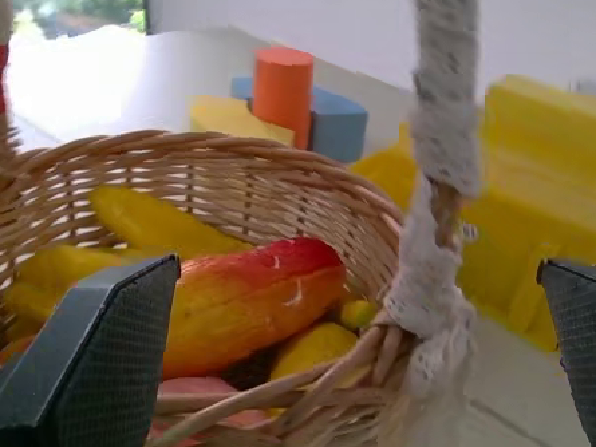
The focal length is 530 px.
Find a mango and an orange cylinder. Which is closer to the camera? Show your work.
Mango: pixel (247, 301), depth ≈ 22.5 cm
Orange cylinder: pixel (284, 70), depth ≈ 41.7 cm
Compare the depths: 22.5 < 41.7
Answer: mango
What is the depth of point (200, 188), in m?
0.289
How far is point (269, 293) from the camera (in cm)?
23.1
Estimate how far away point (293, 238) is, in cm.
26.6
